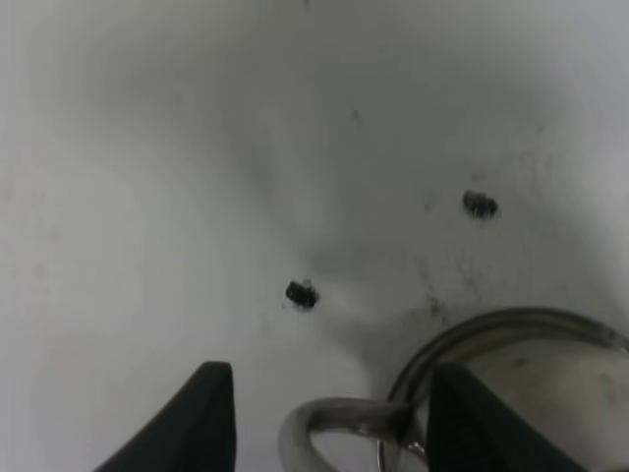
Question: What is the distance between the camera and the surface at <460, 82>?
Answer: Close to 19.1 cm.

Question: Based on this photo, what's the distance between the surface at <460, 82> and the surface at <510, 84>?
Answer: ~1.5 cm

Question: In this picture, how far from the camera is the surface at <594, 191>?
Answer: Looks like 19.0 cm.

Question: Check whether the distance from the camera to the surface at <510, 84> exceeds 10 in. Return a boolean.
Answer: false

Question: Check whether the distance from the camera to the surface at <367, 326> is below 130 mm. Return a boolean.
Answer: false

